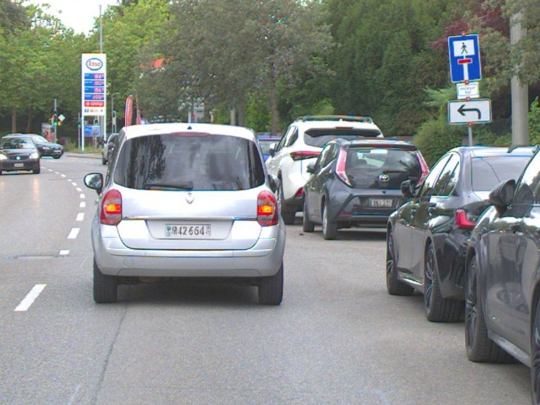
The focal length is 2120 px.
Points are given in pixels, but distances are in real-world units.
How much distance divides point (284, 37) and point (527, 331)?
54699 mm

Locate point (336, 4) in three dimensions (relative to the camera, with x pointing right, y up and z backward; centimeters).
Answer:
(208, 617, -6651)

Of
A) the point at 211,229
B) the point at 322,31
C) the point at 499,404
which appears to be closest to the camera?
the point at 499,404

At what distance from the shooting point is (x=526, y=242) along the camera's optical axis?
12.7m

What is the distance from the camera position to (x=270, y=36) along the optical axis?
66.0 meters

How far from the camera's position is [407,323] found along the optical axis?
17122mm

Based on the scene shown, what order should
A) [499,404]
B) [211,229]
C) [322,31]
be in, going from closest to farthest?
[499,404] < [211,229] < [322,31]

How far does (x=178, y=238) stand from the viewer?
17.3 meters

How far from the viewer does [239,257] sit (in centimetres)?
1738

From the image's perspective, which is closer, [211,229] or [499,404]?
[499,404]

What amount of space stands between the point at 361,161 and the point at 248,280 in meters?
12.6

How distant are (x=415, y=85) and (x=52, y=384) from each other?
5327 centimetres

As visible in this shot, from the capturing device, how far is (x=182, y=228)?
17.5m

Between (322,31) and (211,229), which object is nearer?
(211,229)

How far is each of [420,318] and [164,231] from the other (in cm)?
223

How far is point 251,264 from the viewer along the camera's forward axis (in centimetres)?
1741

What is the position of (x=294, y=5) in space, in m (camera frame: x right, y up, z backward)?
(0.76, 6.13, -66.49)

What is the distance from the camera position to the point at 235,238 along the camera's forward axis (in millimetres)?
17474

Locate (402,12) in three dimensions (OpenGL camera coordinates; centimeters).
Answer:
(413, 590, -6640)

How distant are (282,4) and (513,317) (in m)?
53.5

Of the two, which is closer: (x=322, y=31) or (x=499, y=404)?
(x=499, y=404)

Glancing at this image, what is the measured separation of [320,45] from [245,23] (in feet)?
8.80

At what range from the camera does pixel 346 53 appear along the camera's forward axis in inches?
2849
